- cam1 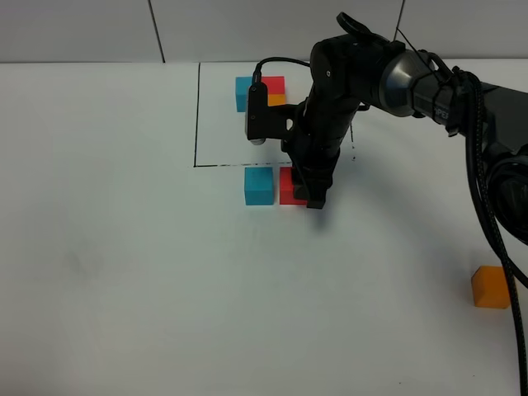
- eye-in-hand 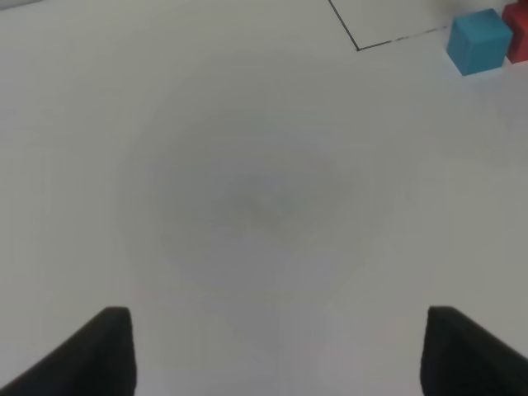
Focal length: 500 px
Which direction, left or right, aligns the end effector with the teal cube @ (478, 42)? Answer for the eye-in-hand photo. Right
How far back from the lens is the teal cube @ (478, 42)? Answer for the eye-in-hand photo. 42.2 centimeters
